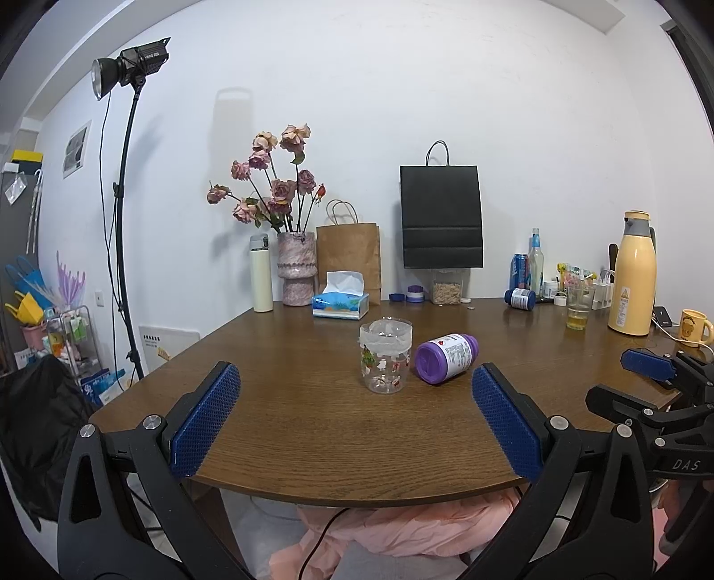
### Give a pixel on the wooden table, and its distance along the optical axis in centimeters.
312,428, 28 cm

